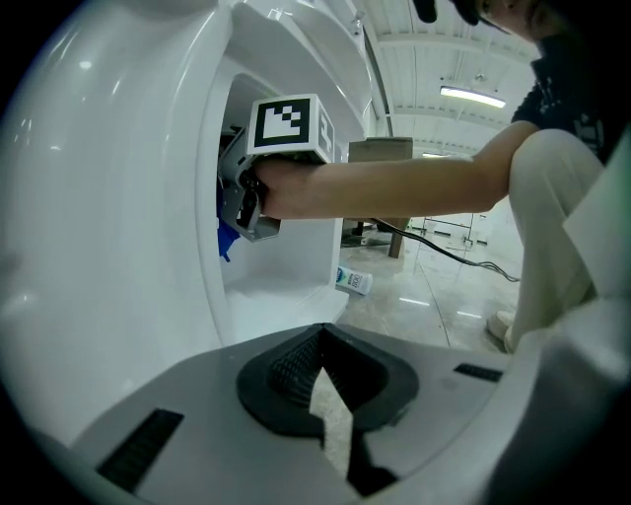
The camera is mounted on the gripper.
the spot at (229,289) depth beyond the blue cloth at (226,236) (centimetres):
8.6
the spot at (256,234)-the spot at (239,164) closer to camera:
spot at (239,164)
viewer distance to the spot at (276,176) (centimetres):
13.9
